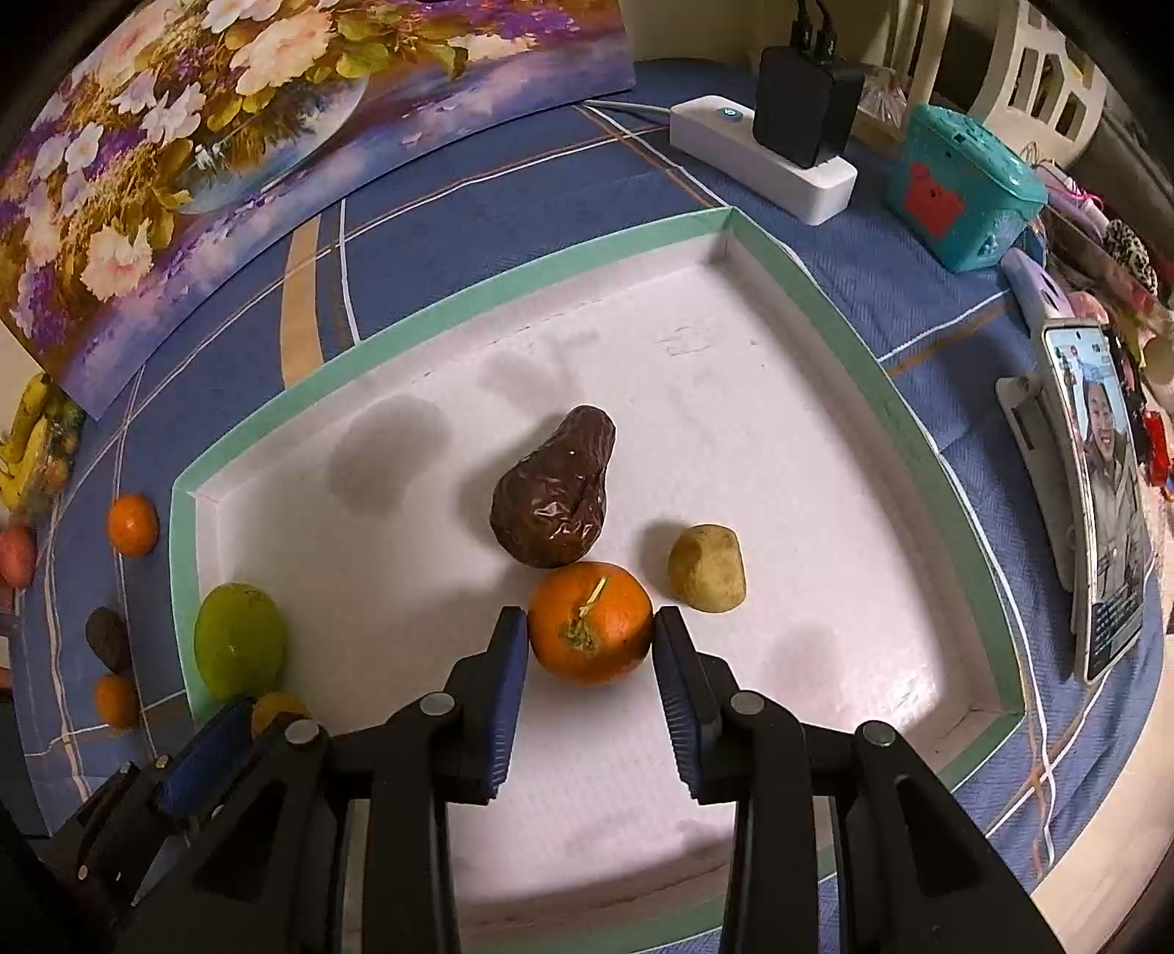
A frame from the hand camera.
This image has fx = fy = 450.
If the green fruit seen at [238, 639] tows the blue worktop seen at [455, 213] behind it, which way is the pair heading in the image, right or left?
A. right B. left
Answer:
B.
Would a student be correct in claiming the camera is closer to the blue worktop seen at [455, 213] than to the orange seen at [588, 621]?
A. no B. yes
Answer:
A.
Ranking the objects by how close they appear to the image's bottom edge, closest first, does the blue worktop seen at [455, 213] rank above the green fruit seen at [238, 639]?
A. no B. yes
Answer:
A.
